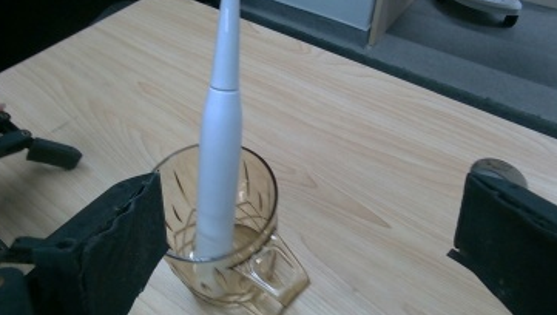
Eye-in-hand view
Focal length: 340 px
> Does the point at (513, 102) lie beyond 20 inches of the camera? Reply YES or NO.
YES.
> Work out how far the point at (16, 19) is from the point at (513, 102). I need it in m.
1.808 meters.
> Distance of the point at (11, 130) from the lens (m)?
0.289 meters.
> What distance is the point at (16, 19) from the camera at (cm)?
120.7 centimeters.
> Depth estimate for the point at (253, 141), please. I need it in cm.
34.1 centimeters.
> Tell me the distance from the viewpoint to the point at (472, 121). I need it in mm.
353 millimeters.
